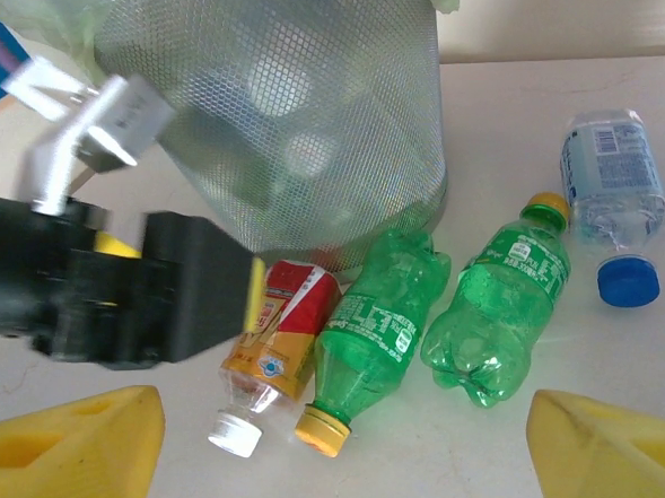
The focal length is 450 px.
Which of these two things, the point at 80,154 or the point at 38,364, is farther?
the point at 38,364

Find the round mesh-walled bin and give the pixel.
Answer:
(321,150)

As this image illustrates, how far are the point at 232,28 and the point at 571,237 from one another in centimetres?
27.2

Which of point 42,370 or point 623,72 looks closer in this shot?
point 42,370

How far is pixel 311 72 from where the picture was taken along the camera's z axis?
23.6cm

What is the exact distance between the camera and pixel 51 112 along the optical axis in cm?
21.2

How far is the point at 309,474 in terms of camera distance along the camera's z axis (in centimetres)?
28.0

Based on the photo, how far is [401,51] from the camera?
0.842 feet

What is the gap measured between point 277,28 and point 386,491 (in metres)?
0.263

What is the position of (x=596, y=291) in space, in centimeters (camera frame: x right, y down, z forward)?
(18.5, 3.0, 30.4)

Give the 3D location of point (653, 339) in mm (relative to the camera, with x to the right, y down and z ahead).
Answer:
(202, 57, 272)

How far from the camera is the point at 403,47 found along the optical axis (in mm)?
256

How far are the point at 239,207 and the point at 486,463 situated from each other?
0.232m

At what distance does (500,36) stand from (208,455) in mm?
561

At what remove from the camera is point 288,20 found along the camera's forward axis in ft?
0.704

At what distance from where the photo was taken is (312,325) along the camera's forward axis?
30.1cm

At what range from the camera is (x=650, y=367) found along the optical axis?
0.860 feet

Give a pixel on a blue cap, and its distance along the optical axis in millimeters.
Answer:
[628, 282], 267 millimeters
